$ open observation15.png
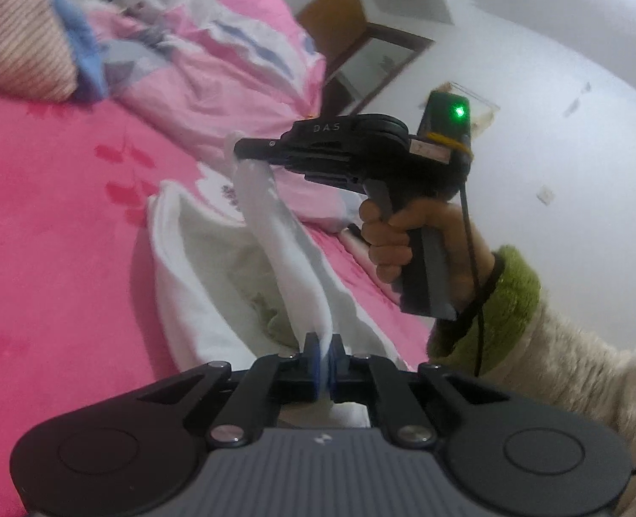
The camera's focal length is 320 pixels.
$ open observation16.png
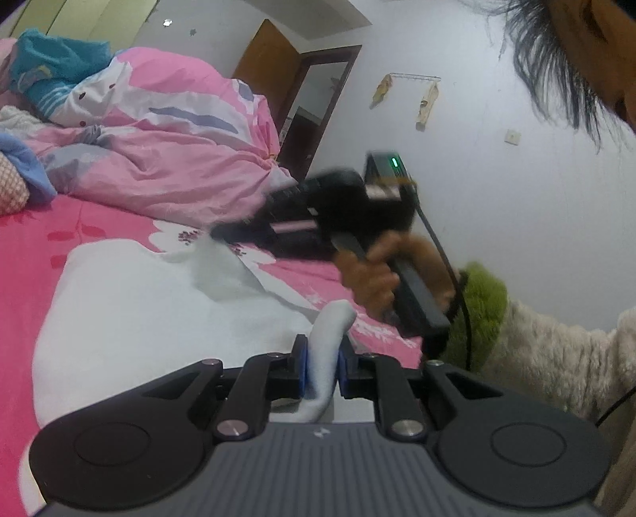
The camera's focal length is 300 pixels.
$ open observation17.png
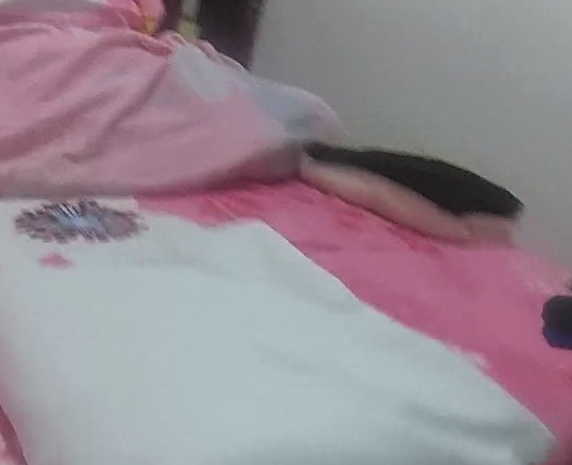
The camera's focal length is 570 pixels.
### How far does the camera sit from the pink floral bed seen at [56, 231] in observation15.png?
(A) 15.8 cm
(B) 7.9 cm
A

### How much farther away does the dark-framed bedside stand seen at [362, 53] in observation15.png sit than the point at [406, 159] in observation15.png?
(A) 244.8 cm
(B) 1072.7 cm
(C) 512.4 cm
A

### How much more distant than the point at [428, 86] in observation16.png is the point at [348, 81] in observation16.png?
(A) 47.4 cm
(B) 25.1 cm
A

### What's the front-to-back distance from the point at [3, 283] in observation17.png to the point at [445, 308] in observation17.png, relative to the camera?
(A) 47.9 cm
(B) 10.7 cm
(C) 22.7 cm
C

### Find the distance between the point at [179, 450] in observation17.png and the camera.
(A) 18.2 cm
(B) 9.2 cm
A

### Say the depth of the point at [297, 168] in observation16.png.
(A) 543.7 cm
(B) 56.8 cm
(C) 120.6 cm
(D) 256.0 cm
D

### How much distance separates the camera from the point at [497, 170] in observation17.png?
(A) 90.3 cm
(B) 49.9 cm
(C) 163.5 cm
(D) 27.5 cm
C

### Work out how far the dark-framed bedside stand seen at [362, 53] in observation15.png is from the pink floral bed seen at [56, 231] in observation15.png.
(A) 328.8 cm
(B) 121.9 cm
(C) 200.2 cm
A

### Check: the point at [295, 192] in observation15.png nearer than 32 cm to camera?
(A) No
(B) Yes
A

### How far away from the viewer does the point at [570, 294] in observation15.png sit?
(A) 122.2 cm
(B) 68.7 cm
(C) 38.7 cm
A

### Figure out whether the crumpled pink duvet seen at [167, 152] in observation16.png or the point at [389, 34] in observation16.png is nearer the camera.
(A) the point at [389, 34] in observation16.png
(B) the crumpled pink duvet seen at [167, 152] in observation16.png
B

